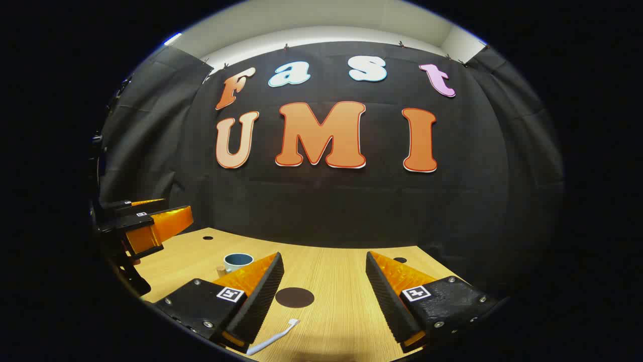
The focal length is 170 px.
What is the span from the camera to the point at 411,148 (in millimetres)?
517

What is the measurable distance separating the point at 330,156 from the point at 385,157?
199 mm

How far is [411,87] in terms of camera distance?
492 millimetres

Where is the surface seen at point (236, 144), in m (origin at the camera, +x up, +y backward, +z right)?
(0.222, -0.661, -0.412)

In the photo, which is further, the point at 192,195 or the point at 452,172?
the point at 192,195

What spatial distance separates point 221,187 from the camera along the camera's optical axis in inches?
27.04

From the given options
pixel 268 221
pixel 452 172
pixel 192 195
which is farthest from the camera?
pixel 192 195

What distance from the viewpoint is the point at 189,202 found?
2.357 feet

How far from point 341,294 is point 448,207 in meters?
0.544

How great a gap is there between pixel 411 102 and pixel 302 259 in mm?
784

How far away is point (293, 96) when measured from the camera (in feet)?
1.939

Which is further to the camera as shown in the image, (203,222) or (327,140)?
(203,222)

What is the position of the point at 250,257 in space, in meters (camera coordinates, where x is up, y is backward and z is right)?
(-0.180, -0.301, -0.163)

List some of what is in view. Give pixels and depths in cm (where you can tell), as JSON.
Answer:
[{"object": "toothbrush", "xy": [274, 338]}, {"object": "desk", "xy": [341, 281], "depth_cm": 33.9}]

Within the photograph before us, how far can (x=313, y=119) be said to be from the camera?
22.64 inches

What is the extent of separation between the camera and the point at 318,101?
22.46 inches

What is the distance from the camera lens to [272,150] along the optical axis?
2.034 feet

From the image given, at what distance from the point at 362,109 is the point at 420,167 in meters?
0.326
